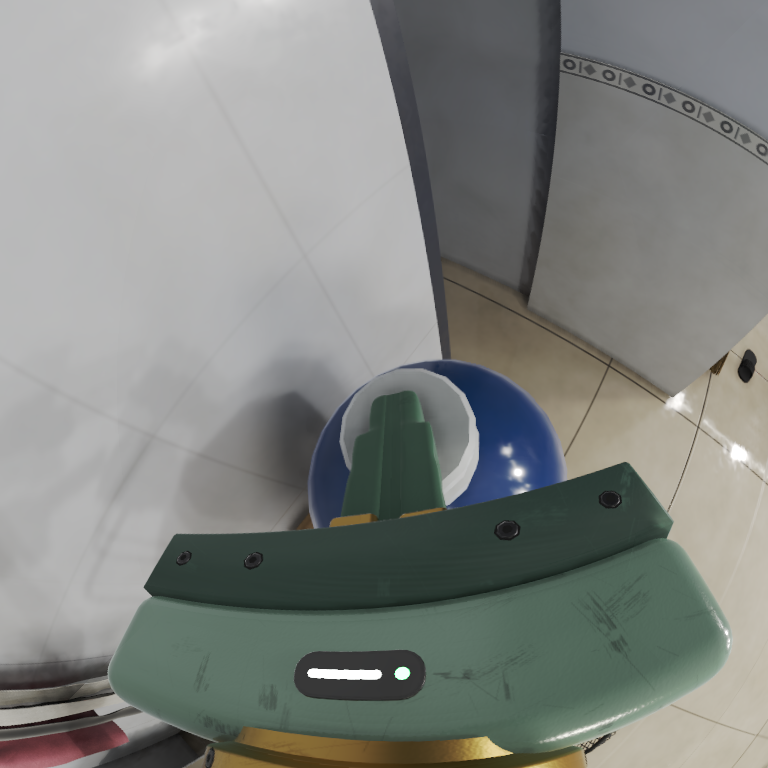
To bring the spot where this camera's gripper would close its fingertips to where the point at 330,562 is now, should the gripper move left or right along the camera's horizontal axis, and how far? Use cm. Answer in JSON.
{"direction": "left", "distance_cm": 1.7}

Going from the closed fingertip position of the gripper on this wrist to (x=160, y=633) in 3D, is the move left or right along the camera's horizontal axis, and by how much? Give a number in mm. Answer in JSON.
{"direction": "left", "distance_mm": 50}

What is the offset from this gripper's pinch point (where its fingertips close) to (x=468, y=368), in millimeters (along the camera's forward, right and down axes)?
(146, 69, -27)

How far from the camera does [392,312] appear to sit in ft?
1.787

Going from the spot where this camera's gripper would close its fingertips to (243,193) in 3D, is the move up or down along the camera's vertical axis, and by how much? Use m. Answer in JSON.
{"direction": "up", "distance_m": 0.174}

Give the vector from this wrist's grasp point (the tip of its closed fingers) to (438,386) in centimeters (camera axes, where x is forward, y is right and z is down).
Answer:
(0.9, 1.9, -1.2)

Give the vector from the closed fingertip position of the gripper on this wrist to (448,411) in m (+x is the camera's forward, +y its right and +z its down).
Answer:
(0.003, 0.023, 0.000)

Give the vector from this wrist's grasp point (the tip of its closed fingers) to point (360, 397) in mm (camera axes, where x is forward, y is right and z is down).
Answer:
(15, -18, -6)

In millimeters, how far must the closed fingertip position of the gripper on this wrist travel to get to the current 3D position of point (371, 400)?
19

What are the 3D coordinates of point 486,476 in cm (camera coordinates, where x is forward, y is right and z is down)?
(23.6, 7.5, 6.8)

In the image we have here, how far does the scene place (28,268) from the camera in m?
0.126

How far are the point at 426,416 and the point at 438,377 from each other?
21mm

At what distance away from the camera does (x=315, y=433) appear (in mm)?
552

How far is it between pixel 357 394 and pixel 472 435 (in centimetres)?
6.0

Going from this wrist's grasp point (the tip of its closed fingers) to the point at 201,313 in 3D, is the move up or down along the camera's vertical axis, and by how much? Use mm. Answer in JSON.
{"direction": "up", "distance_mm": 77}

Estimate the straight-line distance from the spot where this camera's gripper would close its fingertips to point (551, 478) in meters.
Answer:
0.176

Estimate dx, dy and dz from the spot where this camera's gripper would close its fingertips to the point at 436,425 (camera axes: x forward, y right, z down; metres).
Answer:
(0.001, 0.017, 0.006)

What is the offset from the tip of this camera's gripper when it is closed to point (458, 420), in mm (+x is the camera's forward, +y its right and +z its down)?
(0, 27, 4)

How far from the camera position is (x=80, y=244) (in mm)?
153

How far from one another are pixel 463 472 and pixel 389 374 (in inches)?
2.35
